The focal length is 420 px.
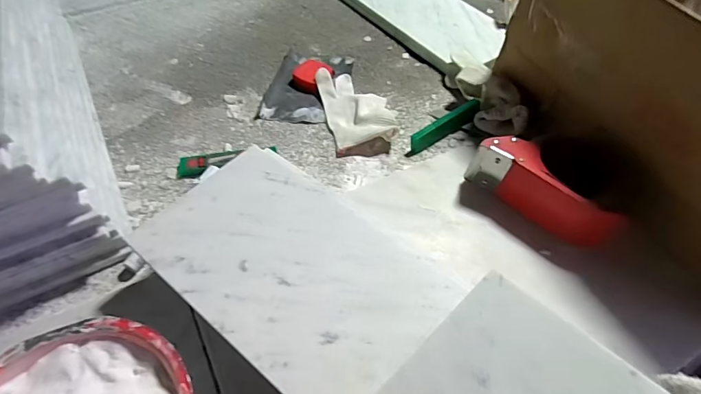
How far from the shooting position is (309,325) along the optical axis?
31.8cm

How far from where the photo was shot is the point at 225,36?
0.689 m

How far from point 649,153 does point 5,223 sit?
585mm

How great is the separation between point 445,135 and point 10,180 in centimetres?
45.2

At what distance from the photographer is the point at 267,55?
2.172 feet

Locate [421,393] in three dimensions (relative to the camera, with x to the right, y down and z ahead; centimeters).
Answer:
(4.6, 12.7, 26.7)

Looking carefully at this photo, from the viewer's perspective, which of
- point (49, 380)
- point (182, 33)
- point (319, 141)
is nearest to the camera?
point (49, 380)

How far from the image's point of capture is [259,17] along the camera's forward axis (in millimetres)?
725

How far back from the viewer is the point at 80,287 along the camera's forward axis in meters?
0.402

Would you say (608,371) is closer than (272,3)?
Yes

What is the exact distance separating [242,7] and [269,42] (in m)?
0.118

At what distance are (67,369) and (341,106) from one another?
41.4cm

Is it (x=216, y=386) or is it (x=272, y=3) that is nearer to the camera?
(x=216, y=386)

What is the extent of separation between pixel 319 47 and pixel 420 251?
0.443 metres

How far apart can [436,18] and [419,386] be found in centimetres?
61.6

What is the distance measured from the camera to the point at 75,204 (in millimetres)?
357

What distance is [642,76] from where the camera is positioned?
0.394m

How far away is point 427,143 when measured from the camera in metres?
0.530

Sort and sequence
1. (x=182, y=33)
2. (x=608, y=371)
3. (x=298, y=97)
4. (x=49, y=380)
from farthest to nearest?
(x=182, y=33)
(x=298, y=97)
(x=49, y=380)
(x=608, y=371)

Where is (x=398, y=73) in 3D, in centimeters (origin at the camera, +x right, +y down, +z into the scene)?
(7.4, -19.1, 63.8)

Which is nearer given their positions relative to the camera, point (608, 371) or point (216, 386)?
point (608, 371)

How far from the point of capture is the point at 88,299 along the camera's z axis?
15.49 inches

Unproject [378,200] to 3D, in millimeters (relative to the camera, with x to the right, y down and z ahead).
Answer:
(31, 3, 463)
